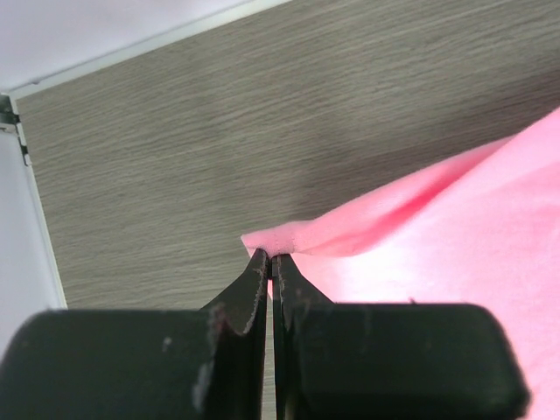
Input: Is the distance from the camera to pixel (431,87) smaller than the distance from the camera to pixel (225,163)?
Options: No | Yes
Output: Yes
Input: How far off is pixel (85,271) from whoever took this picture?
Options: 0.688 m | 0.297 m | 0.452 m
Output: 0.297 m
Input: How far back from the lens is pixel (107,134)?
Options: 0.276 m | 0.550 m | 0.139 m
Output: 0.276 m
